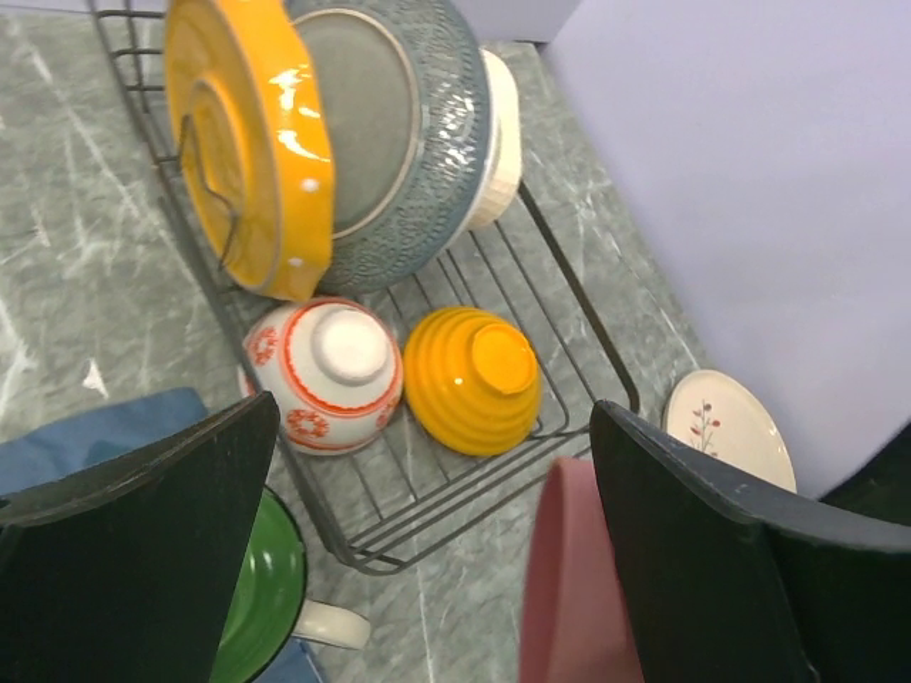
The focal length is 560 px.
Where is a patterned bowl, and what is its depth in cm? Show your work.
Position in the image: (328, 359)
Opposite edges: (300, 306), (368, 442)
Size in pixels = √((368 − 300)² + (442 − 306)²) = 152 px
Actual size ≈ 10.1 cm
Distance from the camera = focal length × actual size / size in pixels = 560 × 10.1 / 152 = 37.2 cm
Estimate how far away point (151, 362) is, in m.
0.37
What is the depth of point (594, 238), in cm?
64.9
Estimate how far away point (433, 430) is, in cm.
41.6
